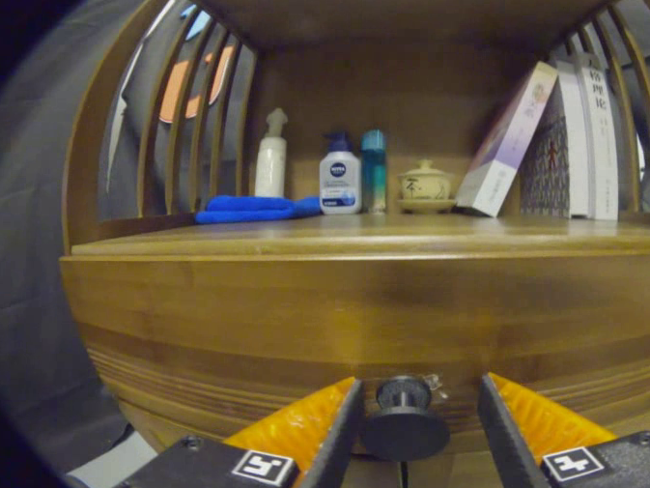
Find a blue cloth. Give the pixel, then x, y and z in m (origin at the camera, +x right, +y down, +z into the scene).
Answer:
(253, 208), at (-0.088, -0.049, 0.368)

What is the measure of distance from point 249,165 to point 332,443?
1.628ft

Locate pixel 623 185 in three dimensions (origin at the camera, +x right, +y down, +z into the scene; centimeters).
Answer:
(31.7, -8.5, 21.8)

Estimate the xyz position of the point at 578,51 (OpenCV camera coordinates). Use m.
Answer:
(0.282, -0.298, 0.215)

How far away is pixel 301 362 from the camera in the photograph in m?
0.144

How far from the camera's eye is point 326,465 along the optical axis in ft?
0.241

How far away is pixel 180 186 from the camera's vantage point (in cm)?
35.8

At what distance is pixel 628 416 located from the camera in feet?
0.328

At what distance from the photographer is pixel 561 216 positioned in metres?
0.277

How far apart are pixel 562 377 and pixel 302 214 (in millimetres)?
336

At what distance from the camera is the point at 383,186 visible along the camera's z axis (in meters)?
0.447

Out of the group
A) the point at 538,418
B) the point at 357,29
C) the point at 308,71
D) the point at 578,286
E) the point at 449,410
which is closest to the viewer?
the point at 538,418

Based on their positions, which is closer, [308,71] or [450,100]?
[450,100]

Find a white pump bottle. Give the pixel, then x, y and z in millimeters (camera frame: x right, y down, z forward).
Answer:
[269, 159], at (-90, -143, 452)

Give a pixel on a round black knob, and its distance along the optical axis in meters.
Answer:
[405, 420], 0.103 meters

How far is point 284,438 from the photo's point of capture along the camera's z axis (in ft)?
0.295

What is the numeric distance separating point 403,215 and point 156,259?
0.256 m

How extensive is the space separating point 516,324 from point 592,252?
0.175ft

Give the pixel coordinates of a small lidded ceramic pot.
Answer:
(424, 186)

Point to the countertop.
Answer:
(403, 237)

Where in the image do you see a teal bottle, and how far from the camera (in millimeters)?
(374, 169), 437 millimeters

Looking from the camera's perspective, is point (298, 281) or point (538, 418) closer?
point (538, 418)

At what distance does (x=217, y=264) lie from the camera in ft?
0.475
